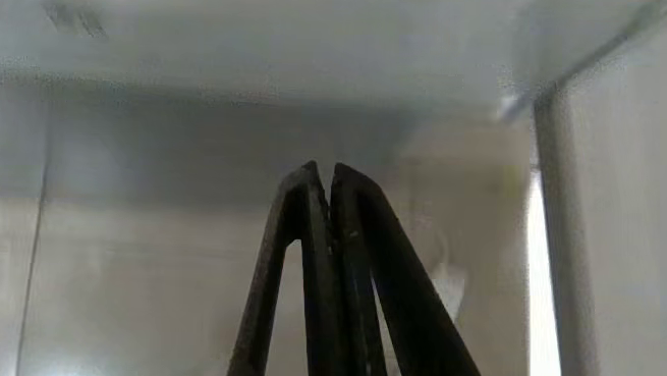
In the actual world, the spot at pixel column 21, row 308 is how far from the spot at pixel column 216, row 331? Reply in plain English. I get 299 millimeters.
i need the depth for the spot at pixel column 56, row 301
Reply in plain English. Looks like 968 millimeters.
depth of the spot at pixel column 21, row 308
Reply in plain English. Roughly 958 millimeters from the viewpoint.
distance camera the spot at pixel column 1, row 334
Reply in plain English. Roughly 944 millimeters.
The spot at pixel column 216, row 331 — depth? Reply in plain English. It's about 988 millimeters away.
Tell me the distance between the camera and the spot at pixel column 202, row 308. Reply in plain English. The depth is 1001 millimeters.
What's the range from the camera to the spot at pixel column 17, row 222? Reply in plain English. Maybe 993 millimeters.
